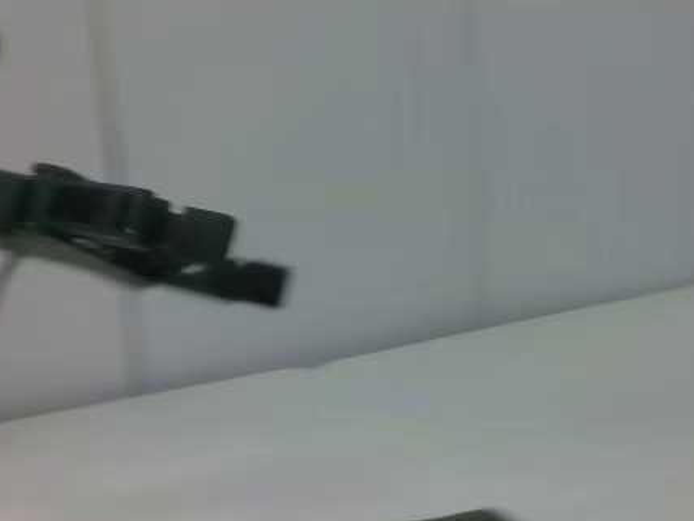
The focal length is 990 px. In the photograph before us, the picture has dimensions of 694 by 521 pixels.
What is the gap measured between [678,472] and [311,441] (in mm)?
249

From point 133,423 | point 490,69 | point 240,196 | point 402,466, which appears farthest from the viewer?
point 490,69

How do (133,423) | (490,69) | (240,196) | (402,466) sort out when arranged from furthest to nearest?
1. (490,69)
2. (240,196)
3. (133,423)
4. (402,466)

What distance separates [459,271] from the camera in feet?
3.351

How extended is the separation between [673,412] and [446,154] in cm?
37.2

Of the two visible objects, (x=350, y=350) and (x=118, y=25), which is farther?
(x=350, y=350)

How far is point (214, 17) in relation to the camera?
0.861 metres

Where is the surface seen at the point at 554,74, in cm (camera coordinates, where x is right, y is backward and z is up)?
(22.3, -105.4, 20.0)

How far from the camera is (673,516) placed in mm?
553

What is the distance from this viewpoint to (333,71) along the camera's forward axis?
924 mm

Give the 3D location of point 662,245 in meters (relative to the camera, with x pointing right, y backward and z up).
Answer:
(0.373, -1.160, 0.017)

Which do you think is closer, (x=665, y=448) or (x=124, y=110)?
(x=665, y=448)

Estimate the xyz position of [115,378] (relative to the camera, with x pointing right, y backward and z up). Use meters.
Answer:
(-0.197, -0.853, -0.100)

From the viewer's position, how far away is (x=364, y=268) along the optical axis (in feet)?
3.166

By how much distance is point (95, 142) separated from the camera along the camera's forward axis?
2.691 ft

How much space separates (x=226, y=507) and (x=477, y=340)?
44.4cm

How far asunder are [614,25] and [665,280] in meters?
0.307

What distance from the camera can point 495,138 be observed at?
102.5 cm

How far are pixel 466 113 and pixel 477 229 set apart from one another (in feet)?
0.397

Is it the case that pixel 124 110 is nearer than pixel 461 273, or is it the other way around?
pixel 124 110

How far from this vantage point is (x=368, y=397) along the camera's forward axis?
803 mm

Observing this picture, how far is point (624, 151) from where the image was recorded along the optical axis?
1115 mm
